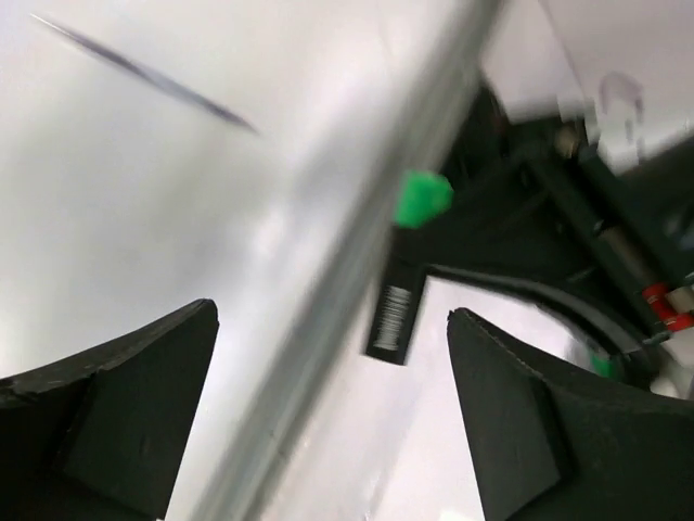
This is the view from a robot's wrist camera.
From the camera's viewpoint, is the spot at pixel (491,464) closer in than the spot at pixel (238,363)?
yes

Distance of the spot at pixel (478,467) from the lens, in meters?
0.114

What's the length of the vector from the spot at pixel (238,363) to the spot at pixel (491,464), in meters?
0.305

Out of the spot at pixel (126,455) and the spot at pixel (409,341), which is closer in?
spot at pixel (126,455)

I'd like to know the distance between the spot at pixel (409,341) and the spot at pixel (126,455). Report lengths in meters.
0.164

What distance separates the spot at pixel (328,28) from the camera, in meters?
0.417

